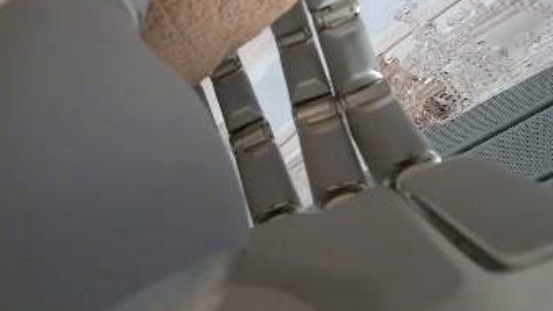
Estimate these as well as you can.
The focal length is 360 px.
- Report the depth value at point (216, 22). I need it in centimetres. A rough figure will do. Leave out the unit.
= 11
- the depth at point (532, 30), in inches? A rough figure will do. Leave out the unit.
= 16
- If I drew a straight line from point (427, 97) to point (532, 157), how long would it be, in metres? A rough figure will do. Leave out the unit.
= 0.85
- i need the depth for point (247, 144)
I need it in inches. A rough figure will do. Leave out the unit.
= 5
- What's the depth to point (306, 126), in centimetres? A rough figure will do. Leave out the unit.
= 13
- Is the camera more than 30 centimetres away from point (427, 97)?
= yes
